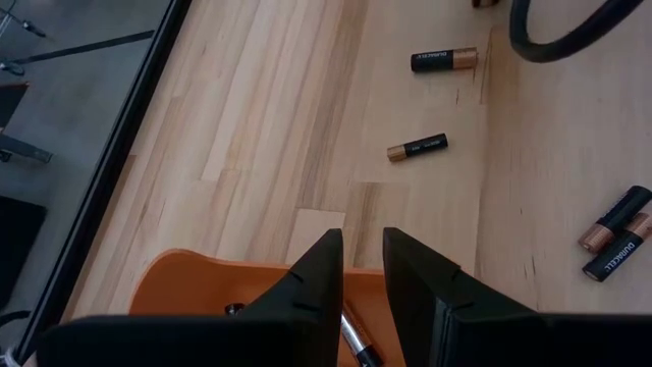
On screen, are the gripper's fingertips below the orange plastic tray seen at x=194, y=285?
No.
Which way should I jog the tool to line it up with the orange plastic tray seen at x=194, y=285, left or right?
For the orange plastic tray seen at x=194, y=285, it's left.
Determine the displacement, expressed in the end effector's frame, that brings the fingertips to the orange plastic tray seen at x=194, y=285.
In the end effector's own frame, reaching the orange plastic tray seen at x=194, y=285 takes a move of 10.2 cm to the left, 8.5 cm down and 9.0 cm forward.
